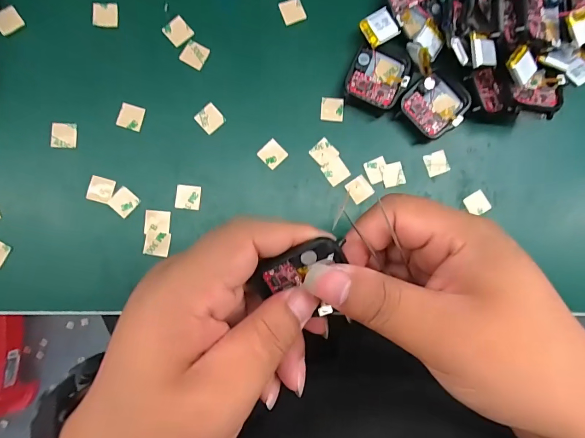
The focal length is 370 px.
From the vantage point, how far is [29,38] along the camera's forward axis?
23.3 centimetres

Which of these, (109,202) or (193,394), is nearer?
(193,394)

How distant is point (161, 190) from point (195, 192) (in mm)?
22

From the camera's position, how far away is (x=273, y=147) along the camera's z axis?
242 millimetres

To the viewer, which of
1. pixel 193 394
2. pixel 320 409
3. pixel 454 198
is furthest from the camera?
pixel 454 198

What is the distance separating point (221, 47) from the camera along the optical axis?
243mm

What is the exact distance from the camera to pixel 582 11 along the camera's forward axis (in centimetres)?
22.6

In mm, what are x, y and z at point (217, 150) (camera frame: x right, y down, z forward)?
(-49, -45, 239)

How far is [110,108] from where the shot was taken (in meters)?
0.236

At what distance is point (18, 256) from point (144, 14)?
175mm

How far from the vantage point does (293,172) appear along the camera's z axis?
244mm

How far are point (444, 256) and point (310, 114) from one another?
134 mm

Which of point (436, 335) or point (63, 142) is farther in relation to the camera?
point (63, 142)

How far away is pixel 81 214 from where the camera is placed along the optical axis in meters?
0.229

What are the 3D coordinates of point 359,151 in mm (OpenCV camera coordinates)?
(45, -46, 247)

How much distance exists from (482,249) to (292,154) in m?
0.133

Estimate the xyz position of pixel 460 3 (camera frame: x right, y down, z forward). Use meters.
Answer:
(0.111, -0.142, 0.242)

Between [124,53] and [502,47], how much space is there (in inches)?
9.43

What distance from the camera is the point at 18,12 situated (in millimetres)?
233

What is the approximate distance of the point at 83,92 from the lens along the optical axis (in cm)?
23.5

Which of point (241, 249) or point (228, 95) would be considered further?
point (228, 95)

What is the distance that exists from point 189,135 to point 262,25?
8.9cm

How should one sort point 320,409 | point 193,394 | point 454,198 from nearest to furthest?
point 193,394, point 320,409, point 454,198
